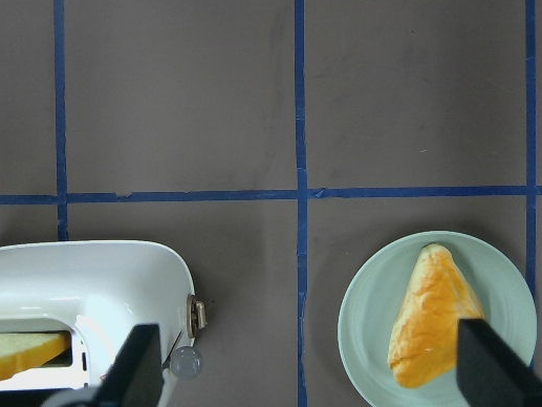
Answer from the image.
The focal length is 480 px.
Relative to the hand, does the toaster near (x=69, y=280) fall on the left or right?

left

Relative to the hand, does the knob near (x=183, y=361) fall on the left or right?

left

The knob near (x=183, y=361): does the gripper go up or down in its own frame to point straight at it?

down

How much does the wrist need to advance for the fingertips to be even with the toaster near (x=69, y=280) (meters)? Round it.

0.20 m

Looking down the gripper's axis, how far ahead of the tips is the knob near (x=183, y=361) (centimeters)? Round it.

19 cm

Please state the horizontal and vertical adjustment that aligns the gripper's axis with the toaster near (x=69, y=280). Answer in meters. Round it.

left by 0.16 m and down by 0.05 m

